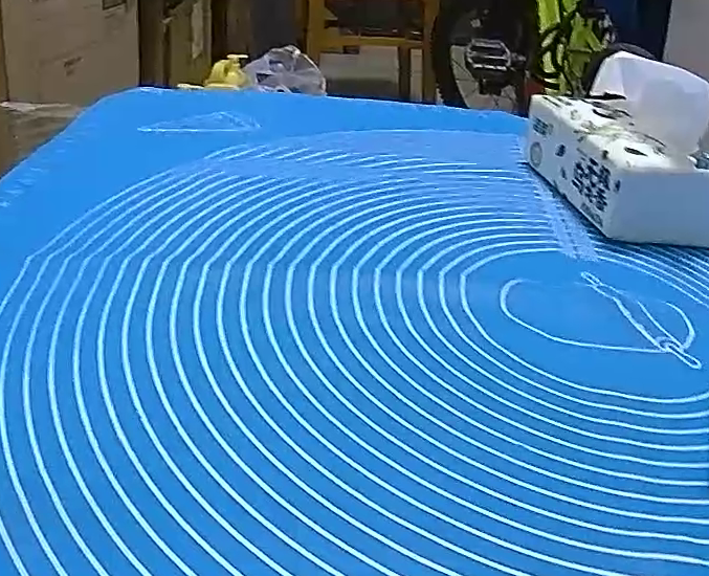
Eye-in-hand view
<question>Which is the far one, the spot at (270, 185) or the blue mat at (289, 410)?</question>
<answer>The spot at (270, 185).</answer>
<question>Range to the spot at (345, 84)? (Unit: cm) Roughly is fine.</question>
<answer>243 cm.</answer>
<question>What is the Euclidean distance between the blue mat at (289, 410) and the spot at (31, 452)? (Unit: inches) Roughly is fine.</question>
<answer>3 in.</answer>
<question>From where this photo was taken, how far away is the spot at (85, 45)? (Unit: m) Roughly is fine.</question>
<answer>1.08 m.</answer>
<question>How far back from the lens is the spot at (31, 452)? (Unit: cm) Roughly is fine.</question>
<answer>23 cm.</answer>
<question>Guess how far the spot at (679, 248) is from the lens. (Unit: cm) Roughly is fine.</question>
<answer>44 cm.</answer>
